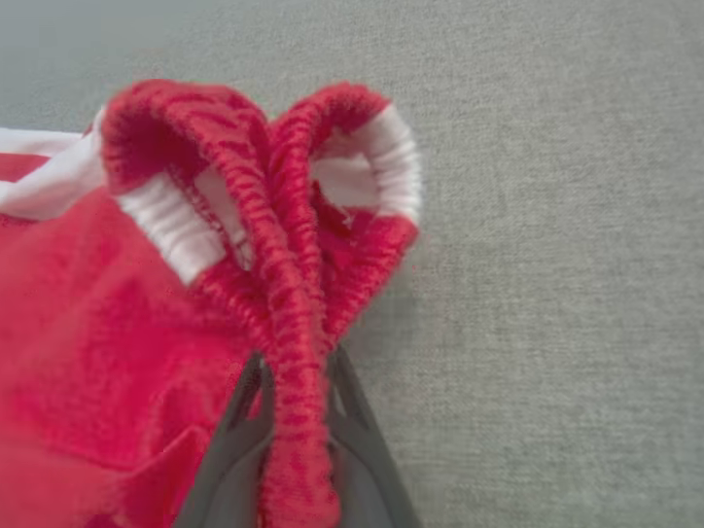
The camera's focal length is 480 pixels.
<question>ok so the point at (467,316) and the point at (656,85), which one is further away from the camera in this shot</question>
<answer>The point at (656,85)</answer>
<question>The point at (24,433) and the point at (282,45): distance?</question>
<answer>190 mm</answer>
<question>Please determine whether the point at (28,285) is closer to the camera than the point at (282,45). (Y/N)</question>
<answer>Y</answer>
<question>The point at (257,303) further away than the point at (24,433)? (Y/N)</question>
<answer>N</answer>
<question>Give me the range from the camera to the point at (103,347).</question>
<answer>124 mm</answer>
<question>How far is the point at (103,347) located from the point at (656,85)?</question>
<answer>184 mm</answer>
